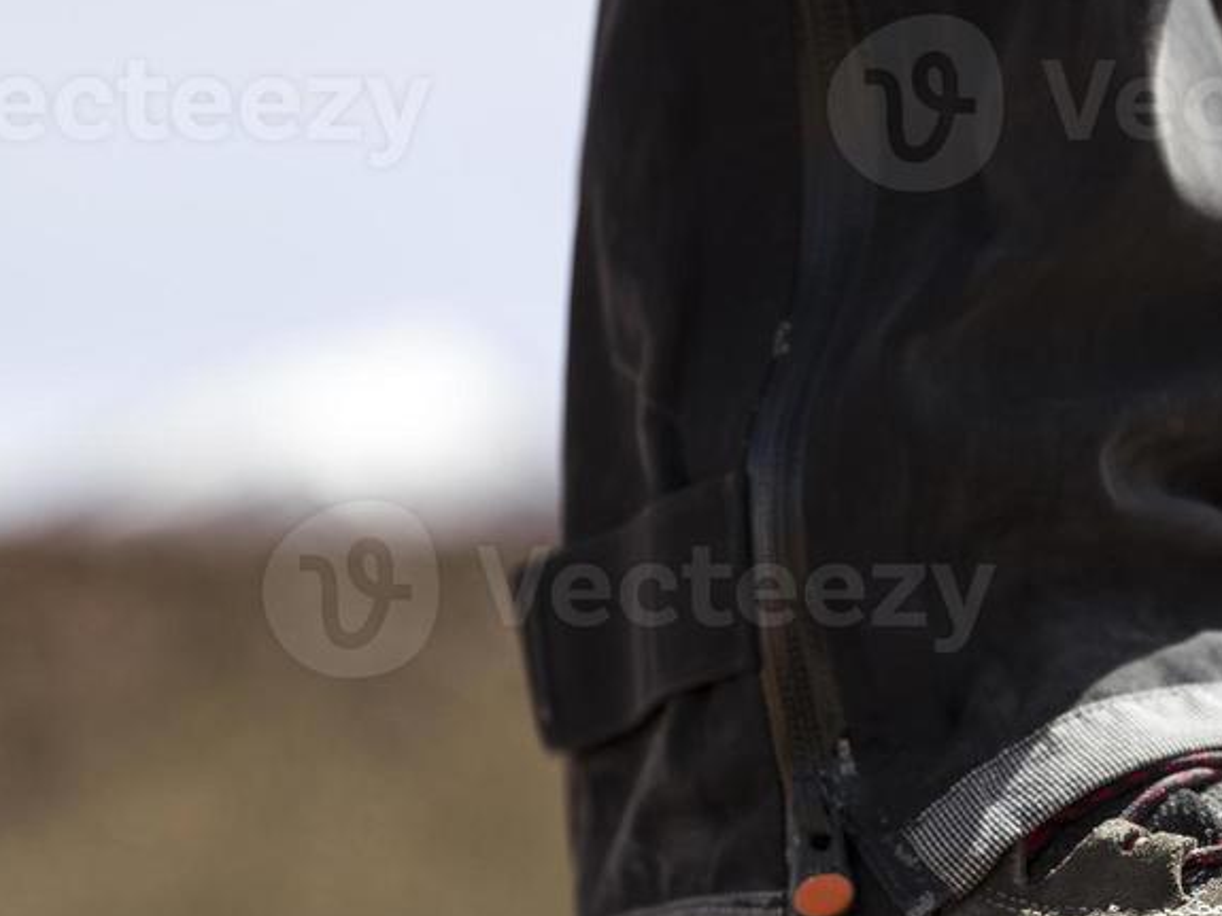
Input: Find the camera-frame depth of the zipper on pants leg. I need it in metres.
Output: 0.989 m
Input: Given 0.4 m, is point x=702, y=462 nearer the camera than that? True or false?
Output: false
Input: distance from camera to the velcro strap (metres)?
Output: 1.017 m
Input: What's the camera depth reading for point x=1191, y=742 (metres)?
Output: 0.953 m
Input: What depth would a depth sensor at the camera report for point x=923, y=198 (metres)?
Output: 0.988 m
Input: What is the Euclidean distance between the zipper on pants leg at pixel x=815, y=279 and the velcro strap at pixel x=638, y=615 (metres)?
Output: 0.096 m
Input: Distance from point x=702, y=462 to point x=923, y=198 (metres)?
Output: 0.083 m
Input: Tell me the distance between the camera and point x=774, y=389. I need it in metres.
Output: 0.983 m
